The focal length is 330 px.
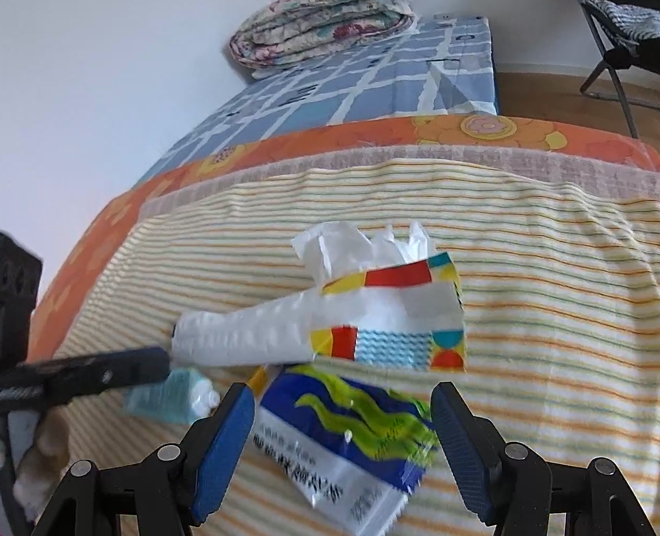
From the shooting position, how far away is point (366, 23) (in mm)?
900

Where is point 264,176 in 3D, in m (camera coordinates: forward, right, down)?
(0.336, -0.070, -0.098)

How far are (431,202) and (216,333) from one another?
0.536 ft

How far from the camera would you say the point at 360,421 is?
12.5 cm

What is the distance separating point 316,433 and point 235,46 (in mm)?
1410

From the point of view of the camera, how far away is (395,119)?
363 mm

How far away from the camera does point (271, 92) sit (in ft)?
2.752

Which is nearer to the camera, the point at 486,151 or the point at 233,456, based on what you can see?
the point at 233,456

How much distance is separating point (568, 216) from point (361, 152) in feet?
0.609

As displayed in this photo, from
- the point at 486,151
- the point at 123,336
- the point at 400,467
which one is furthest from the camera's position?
the point at 123,336

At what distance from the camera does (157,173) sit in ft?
2.586

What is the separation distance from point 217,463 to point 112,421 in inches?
7.95

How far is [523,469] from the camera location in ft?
0.187

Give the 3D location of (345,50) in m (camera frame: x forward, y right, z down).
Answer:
(1.003, 0.047, -0.805)

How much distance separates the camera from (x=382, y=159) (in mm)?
270

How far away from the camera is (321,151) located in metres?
0.360

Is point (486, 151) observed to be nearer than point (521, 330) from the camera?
No

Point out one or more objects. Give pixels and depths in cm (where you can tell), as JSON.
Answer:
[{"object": "folded quilt", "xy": [328, 15]}, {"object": "colourful tissue packet", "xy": [403, 327], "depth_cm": 11.4}, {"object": "white plastic sleeve", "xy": [249, 335], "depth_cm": 15.8}]
